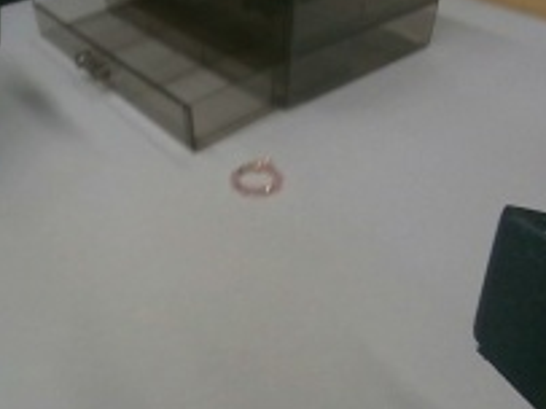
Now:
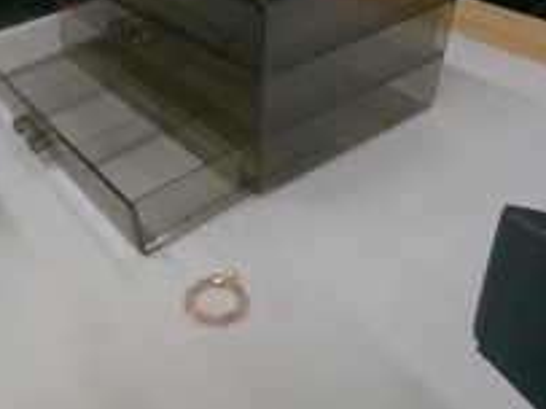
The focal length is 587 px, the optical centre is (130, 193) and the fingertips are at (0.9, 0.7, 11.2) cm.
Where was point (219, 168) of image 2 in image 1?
[254, 85]
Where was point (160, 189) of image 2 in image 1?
[210, 95]
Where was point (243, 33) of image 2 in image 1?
out of view
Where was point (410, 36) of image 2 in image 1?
out of view
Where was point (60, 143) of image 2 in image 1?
[119, 70]
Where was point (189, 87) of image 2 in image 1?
[225, 28]
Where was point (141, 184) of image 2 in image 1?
[193, 92]
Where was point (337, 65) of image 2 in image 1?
[352, 3]
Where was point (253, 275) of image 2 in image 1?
[285, 162]
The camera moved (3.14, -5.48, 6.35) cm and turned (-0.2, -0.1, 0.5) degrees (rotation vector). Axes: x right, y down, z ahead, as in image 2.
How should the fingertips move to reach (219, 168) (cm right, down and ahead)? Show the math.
Same point in image 1: (254, 85)
Lens distortion: small
Without the rotation = (254, 85) rotated by (0.2, 0.1, -0.5) degrees = (254, 82)
Shift in y = 82 − 168 = -86 px
Pixels from centre = 82 − 193 = -111 px
Depth = (focal length × move down − pixels from centre × move ahead) ÷ shift = (587 × (-5.48) − (-111) × 6.35) ÷ (-86) = (-3216.76 − (-704.85)) ÷ (-86) = -2511.91 ÷ (-86) = 29.2 cm
Right of the camera = (x − centre x) × depth ÷ focal length = (219 − 130) × 29.2 ÷ 587 = 4.4 cm
Down from the camera = (y − centre y) × depth ÷ focal length = (168 − 193) × 29.2 ÷ 587 = -1.2 cm
Offset = (right, down, depth) − fingertips = (4.4, -1.2, 29.2) − (0.9, 0.7, 11.2) = (3.5, -1.9, 18.0) cm
Would closing now pinch that exact spot? no
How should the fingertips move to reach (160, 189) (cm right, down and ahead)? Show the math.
Same point in image 1: (210, 95)
Lens distortion: small
Without the rotation = (210, 95) rotated by (0.2, 0.1, -0.5) degrees = (210, 92)
Shift in y = 92 − 189 = -97 px
Pixels from centre = 92 − 193 = -101 px
Depth = (focal length × move down − pixels from centre × move ahead) ÷ shift = (587 × (-5.48) − (-101) × 6.35) ÷ (-97) = (-3216.76 − (-641.35)) ÷ (-97) = -2575.41 ÷ (-97) = 26.6 cm
Right of the camera = (x − centre x) × depth ÷ focal length = (160 − 130) × 26.6 ÷ 587 = 1.4 cm
Down from the camera = (y − centre y) × depth ÷ focal length = (189 − 193) × 26.6 ÷ 587 = -0.2 cm
Offset = (right, down, depth) − fingertips = (1.4, -0.2, 26.6) − (0.9, 0.7, 11.2) = (0.5, -0.9, 15.4) cm
Would closing now pinch that exact spot? no
